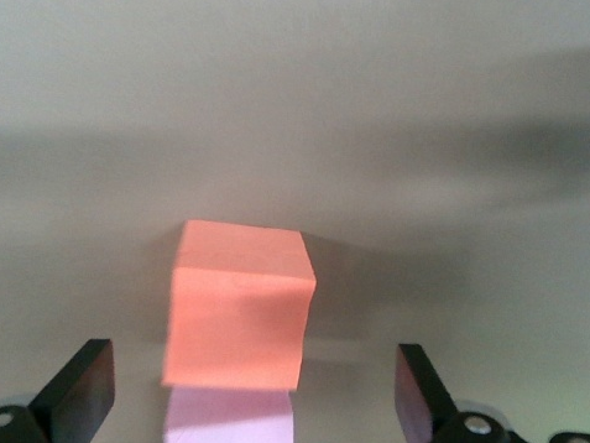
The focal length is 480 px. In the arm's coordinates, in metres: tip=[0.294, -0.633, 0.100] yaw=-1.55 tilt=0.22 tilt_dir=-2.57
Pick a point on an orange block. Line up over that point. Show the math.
Orange block: at (241, 279)
Where the gripper would land: (250, 304)
Error right in the image: about -0.003 m
Error up in the image: about 0.012 m
Image right, in the arm's axes = (cos(yaw), sin(yaw)) = (cos(-1.55), sin(-1.55)) = (0.021, -1.000)
Image up, in the arm's axes = (-sin(yaw), cos(yaw)) = (1.000, 0.021)
Move = error right * image right + error up * image up = -0.003 * (0.021, -1.000) + 0.012 * (1.000, 0.021) = (0.012, 0.003) m
Goal = tip + move = (0.294, -0.633) + (0.012, 0.003) = (0.306, -0.630) m
Distance to move = sqrt(0.012^2 + 0.003^2) = 0.012 m
Lined up before moving (within 0.02 m)? 0.012 < 0.02, so yes
